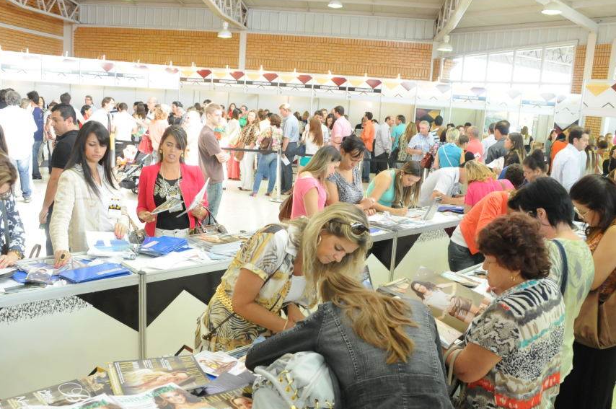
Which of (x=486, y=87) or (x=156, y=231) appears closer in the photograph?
(x=156, y=231)

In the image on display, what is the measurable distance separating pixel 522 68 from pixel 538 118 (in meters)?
8.40

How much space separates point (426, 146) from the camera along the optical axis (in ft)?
31.1

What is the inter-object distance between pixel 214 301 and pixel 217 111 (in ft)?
16.9

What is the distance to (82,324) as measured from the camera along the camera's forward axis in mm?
2649

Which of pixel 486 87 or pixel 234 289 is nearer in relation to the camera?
pixel 234 289

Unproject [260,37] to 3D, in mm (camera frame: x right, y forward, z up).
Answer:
(-1623, 18379, 5669)

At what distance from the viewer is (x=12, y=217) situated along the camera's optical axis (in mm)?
2944

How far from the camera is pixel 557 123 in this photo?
11732mm

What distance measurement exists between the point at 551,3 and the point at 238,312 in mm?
10108

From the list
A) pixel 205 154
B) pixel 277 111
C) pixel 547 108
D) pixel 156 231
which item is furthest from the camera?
pixel 277 111

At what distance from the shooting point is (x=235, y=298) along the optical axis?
2092mm

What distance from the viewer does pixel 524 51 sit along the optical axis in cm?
1596

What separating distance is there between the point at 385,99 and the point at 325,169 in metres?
9.38

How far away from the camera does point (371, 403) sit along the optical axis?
132cm

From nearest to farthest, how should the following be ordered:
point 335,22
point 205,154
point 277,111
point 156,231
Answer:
point 156,231
point 205,154
point 277,111
point 335,22

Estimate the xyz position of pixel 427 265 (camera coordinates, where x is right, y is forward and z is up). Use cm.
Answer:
(106, 478, -54)

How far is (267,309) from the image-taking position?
83.7 inches

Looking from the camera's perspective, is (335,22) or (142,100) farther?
(335,22)

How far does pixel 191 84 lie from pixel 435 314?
39.9 feet

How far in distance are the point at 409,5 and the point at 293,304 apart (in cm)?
1487

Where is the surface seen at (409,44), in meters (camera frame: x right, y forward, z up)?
(3.30, 17.56, 5.21)

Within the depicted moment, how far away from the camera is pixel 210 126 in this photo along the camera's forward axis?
684cm
